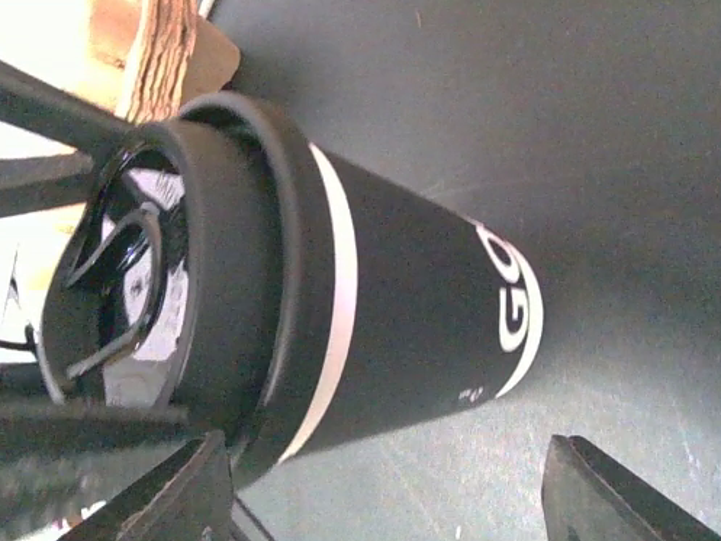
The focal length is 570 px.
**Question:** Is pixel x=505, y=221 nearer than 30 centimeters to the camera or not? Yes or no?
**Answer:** Yes.

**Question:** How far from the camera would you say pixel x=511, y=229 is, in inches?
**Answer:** 7.6 inches.

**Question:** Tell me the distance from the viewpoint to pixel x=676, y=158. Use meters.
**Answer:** 0.157 meters.

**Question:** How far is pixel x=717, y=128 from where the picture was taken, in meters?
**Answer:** 0.150 meters.

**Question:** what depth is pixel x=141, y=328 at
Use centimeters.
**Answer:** 10.6 centimeters.

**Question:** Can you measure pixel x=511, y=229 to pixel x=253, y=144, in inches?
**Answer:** 4.4 inches.

